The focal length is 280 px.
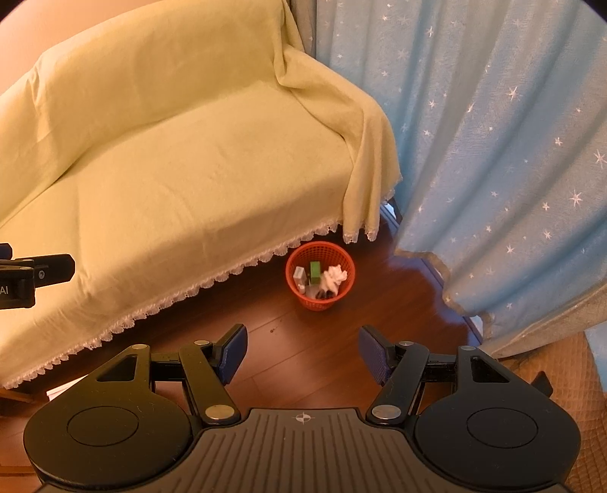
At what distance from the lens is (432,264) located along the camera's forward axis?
3.044 ft

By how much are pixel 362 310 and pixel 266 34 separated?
1.02 m

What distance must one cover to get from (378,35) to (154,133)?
77.4 cm

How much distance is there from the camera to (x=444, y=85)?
1.682 ft

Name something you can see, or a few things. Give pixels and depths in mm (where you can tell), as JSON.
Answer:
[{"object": "lace hem", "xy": [219, 276]}, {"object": "small grey-white carton", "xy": [299, 278], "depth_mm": 889}]

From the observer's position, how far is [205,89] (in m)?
0.78

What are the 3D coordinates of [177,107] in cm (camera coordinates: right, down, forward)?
(-42.1, -52.3, 78.2)

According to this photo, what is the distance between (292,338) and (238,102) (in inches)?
33.27

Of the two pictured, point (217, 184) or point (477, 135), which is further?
point (217, 184)

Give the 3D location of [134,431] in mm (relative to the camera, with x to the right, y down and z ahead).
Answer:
(-37, 37, 45)

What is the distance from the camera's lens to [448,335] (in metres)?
0.94

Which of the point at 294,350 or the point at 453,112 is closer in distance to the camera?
the point at 453,112

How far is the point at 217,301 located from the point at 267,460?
97.3 cm

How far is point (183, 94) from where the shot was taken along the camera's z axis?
75.8cm

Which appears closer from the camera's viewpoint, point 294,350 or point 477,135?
point 477,135

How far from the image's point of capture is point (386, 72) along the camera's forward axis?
0.64 m

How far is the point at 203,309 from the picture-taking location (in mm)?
951

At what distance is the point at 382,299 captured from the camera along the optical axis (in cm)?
99.8
